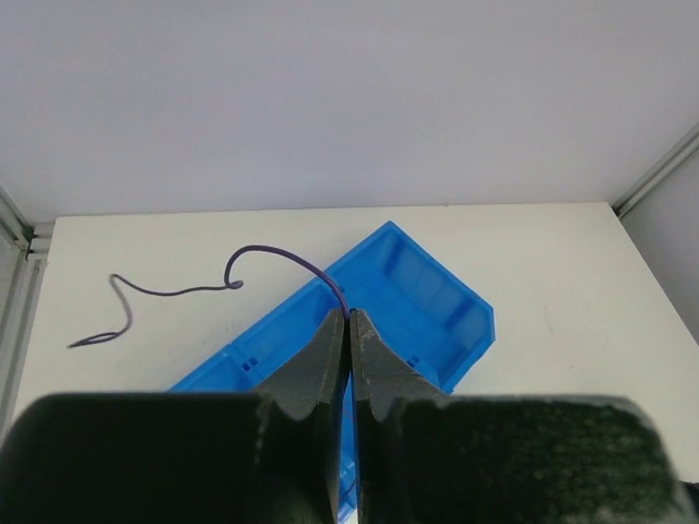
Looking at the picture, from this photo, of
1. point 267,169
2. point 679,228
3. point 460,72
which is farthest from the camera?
point 679,228

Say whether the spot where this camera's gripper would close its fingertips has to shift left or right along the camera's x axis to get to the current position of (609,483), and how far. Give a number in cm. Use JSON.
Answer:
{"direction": "right", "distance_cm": 2.0}

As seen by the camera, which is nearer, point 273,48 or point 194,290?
point 273,48

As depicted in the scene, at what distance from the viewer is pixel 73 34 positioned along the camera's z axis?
1.535 feet

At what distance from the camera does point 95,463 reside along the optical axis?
30 millimetres

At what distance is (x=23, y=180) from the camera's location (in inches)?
24.59

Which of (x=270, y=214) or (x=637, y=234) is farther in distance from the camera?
(x=637, y=234)

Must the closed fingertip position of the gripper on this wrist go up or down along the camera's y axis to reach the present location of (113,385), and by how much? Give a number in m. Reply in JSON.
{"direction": "down", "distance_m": 0.139}

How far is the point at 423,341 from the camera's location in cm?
68.3

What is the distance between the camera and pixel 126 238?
2.284 feet

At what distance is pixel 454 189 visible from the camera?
82.4 cm

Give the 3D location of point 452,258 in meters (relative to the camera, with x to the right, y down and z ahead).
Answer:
(0.185, -0.019, 0.790)

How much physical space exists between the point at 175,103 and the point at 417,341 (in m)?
0.490

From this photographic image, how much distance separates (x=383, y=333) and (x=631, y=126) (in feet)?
1.906

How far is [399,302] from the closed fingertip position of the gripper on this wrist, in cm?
57.1

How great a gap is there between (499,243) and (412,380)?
31.34 inches

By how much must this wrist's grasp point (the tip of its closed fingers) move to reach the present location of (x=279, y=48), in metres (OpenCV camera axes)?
(-0.088, -0.288, 0.375)

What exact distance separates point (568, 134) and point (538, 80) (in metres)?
0.158

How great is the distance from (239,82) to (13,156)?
33.5 cm

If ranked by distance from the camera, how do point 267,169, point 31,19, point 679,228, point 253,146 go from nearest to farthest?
1. point 31,19
2. point 253,146
3. point 267,169
4. point 679,228

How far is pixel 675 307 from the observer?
873 mm

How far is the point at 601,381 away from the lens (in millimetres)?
704

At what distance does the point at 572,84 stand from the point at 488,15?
208mm

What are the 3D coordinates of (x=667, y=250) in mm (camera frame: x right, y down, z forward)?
(658, -38, 883)

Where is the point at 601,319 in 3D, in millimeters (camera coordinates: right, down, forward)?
(453, 92, 774)

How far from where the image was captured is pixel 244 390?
1.796 feet

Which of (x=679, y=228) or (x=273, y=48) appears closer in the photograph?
(x=273, y=48)
